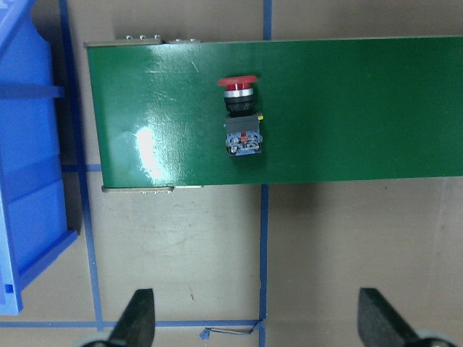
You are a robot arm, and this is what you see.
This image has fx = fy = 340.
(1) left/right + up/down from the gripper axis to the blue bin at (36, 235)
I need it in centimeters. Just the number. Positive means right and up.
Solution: (-23.5, -3.5)
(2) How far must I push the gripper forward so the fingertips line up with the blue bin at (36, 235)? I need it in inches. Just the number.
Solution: 8.3
